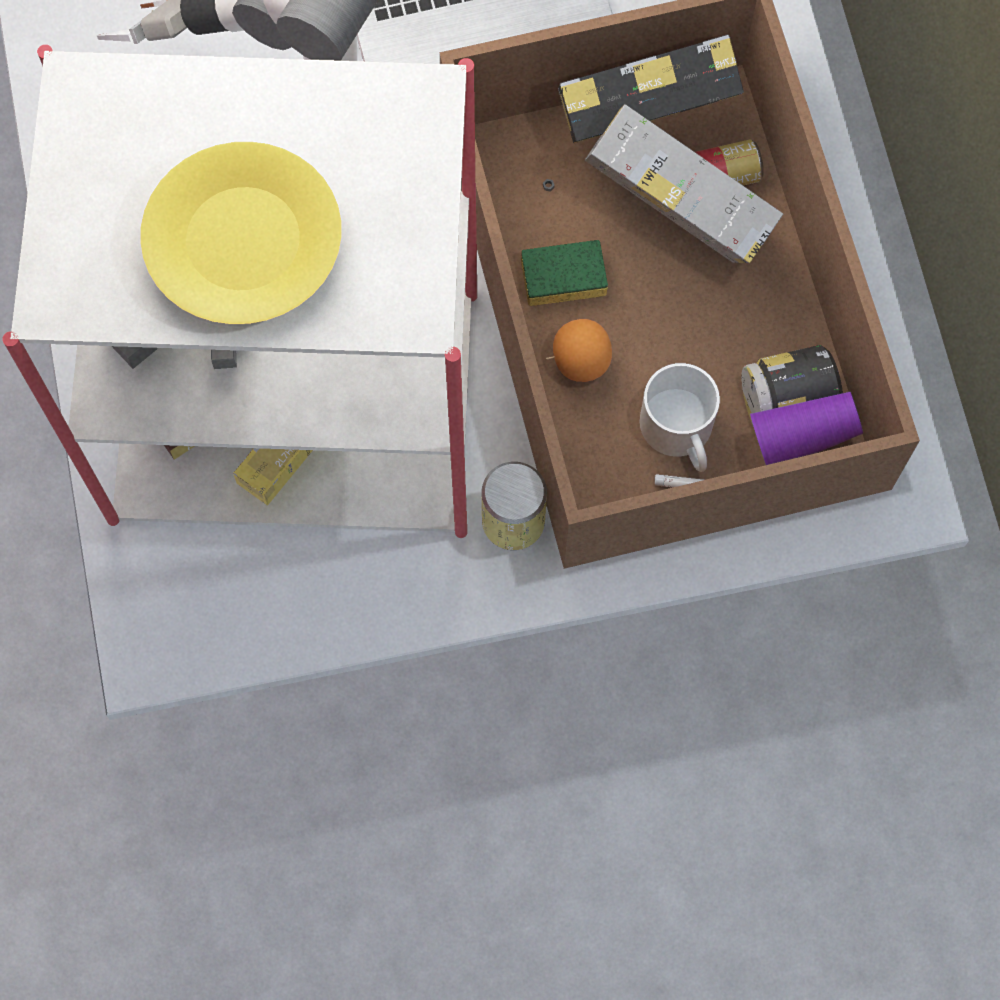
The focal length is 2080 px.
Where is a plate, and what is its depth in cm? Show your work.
Location: (240, 232)
Opposite edges: (141, 232), (340, 232)
Span in the image = 340 - 141 = 199 px
Real span ≈ 18.5 cm
Depth = focal length * real span / span in the image = 2080 * 18.5 / 199 = 193.4 cm
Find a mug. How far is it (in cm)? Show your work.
Location: (680, 412)
Opposite edges: (670, 455), (688, 364)
Span in the image = sqrt((688 - 670)^2 + (455 - 364)^2) = 93 px
Real span ≈ 10.9 cm
Depth = focal length * real span / span in the image = 2080 * 10.9 / 93 = 243.8 cm
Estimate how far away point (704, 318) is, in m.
2.513
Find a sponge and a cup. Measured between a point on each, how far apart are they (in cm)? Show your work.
Sponge: pixel (564, 272), depth ≈ 249.8 cm
Cup: pixel (806, 427), depth ≈ 234.1 cm
Offset across the image ≈ 33.0 cm
Depth offset = 249.8 - 234.1 = 15.7 cm
Distance = sqrt(offset across the image^2 + depth offset^2) = sqrt(33.0^2 + 15.7^2) = 36.5 cm
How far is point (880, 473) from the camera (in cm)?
237.0
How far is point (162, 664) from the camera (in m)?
2.378
